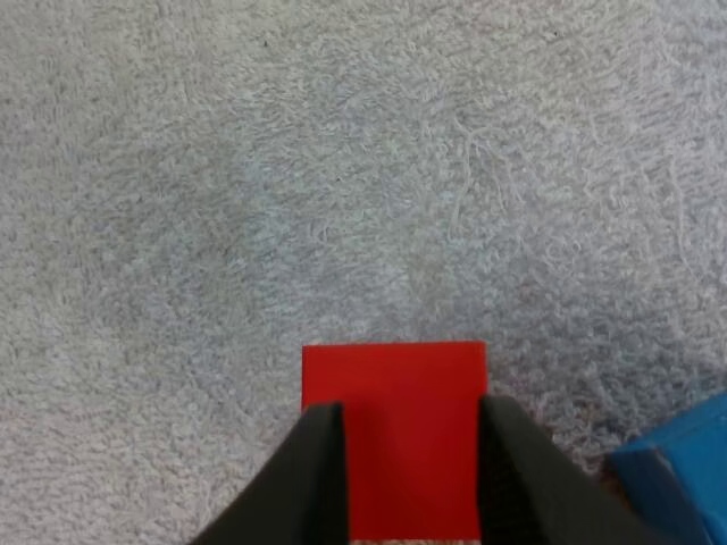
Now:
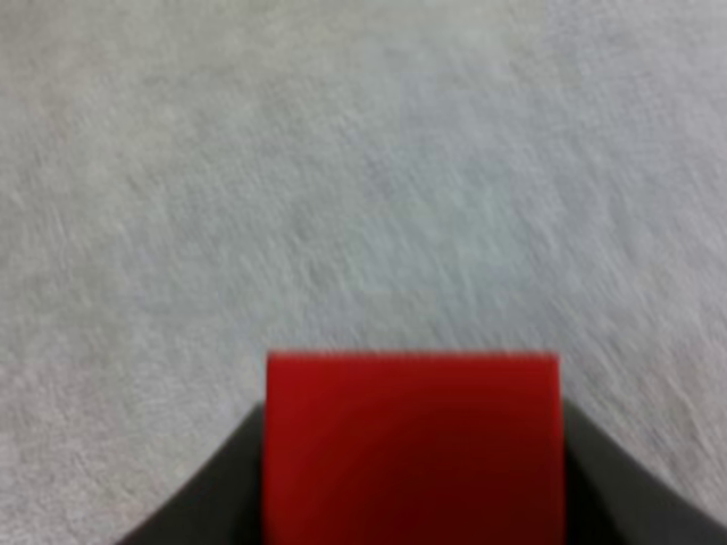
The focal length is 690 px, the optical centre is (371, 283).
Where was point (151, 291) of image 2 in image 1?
[281, 179]
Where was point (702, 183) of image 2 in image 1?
out of view
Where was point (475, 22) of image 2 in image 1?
out of view
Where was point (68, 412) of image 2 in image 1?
[180, 312]
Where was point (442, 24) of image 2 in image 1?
out of view
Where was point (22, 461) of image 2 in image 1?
[124, 363]
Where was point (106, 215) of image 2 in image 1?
[235, 87]
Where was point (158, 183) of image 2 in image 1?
[297, 52]
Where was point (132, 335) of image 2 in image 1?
[256, 229]
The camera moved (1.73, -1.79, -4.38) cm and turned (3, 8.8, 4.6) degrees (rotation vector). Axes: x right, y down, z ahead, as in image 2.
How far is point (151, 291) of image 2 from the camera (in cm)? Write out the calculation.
In image 1: (281, 179)
Lens distortion: small
With the camera's turn undone = (281, 179) rotated by (-3, -8.8, -4.6) degrees = (164, 225)
Shift in y = 225 − 291 = -66 px
Pixels from centre = 225 − 283 = -58 px
Depth = (focal length × move down − pixels from centre × move ahead) ÷ shift = (690 × (-1.79) − (-58) × (-4.38)) ÷ (-66) = (-1235.1 − 254.04) ÷ (-66) = -1489.14 ÷ (-66) = 22.6 cm
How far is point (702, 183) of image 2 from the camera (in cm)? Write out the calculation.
In image 1: out of view, so can't triangulate
Estimated depth ≈ 25.6 cm
